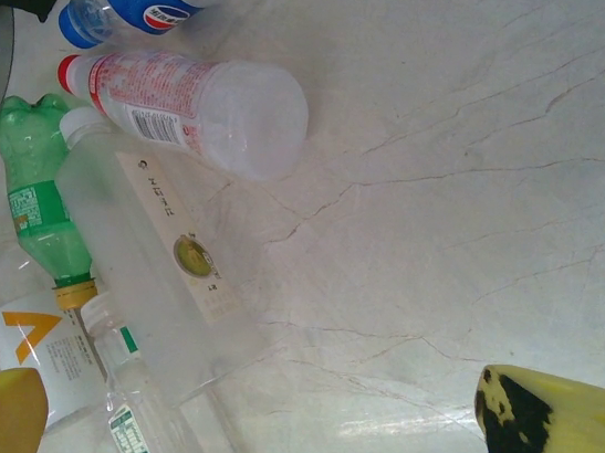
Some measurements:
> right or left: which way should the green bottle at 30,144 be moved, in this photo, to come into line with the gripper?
right
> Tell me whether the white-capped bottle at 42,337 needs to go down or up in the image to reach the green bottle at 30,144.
up
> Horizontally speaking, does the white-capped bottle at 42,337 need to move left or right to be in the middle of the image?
right
